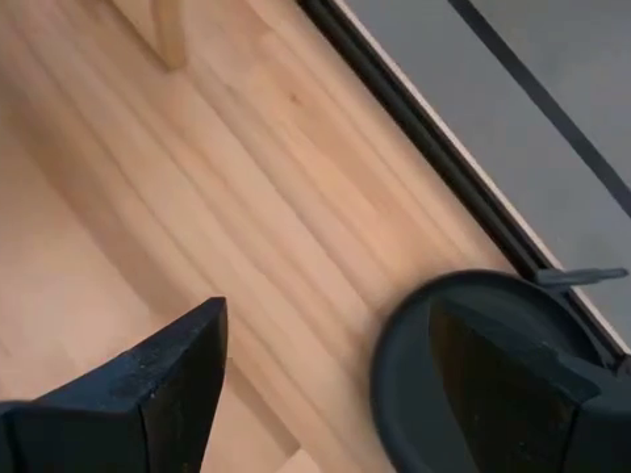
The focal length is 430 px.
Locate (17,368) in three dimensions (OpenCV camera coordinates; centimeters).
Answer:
(-22.1, 9.8, 30.1)

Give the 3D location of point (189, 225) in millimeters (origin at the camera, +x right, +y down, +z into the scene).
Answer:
(-105, -9, 351)

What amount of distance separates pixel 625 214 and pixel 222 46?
154.5cm

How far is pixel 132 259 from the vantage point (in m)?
0.33

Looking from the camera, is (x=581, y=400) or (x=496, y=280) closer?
(x=581, y=400)

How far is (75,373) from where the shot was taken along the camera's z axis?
0.31 meters

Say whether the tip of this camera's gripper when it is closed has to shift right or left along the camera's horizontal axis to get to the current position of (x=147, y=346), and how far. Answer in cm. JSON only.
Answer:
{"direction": "left", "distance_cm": 3.4}

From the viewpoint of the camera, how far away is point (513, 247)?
409 millimetres

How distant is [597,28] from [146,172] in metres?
1.86

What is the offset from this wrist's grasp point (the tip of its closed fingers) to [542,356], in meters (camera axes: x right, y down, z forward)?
(0.034, 0.001, -0.035)

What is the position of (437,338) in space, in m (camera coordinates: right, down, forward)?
(0.029, 0.024, 0.104)

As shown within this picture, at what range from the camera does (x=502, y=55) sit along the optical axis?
4.903 ft

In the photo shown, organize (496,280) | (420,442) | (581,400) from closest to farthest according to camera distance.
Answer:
(581,400)
(420,442)
(496,280)

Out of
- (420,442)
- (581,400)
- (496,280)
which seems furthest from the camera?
(496,280)

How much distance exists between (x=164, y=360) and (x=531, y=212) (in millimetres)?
1486

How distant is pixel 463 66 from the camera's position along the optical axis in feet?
4.73

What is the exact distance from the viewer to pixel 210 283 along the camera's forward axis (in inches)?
13.59

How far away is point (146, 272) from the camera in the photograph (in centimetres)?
33.5

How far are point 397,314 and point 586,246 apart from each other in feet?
4.23

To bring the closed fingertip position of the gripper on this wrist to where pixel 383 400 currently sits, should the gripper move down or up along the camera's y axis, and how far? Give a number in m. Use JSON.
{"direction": "down", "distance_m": 0.113}

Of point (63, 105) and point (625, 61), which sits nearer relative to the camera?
point (63, 105)

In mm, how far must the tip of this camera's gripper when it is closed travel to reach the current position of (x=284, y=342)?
250

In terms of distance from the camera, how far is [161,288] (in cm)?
33.5

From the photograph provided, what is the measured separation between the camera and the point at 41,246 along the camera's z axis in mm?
321

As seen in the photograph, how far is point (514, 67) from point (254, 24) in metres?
1.37

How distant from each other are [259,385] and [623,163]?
1635 millimetres
